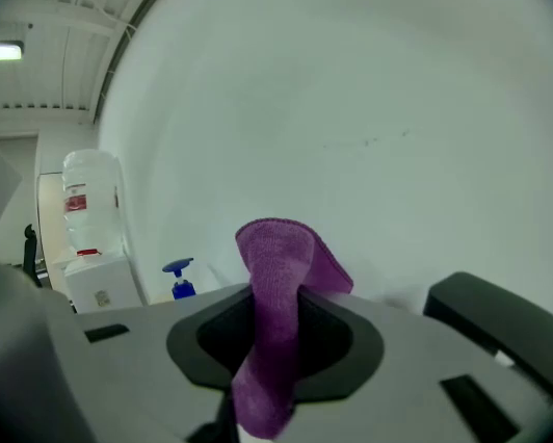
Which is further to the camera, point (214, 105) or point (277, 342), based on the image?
point (214, 105)

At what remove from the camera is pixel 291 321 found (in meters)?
0.089

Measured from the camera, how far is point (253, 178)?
6.23 inches

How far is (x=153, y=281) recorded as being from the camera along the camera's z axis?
16.29 inches

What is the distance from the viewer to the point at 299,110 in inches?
4.73

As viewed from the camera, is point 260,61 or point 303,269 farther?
point 260,61

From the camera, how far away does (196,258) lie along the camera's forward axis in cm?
24.2

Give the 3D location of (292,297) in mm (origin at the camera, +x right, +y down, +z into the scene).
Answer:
(10, 47, 92)

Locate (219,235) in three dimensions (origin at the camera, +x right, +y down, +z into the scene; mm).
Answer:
(-75, 19, 201)

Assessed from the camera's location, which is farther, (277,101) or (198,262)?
(198,262)

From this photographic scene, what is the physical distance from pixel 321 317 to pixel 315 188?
9.6cm

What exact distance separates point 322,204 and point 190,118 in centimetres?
23.0

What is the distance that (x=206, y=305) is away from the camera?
72 mm

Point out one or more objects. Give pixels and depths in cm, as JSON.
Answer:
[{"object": "dispenser", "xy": [180, 282], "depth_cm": 19.0}, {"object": "cloth", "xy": [273, 326], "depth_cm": 8.7}]

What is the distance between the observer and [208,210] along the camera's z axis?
203 mm

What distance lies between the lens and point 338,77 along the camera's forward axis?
0.319 ft

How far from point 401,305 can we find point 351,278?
0.054 meters

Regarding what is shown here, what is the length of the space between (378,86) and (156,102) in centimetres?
42.1
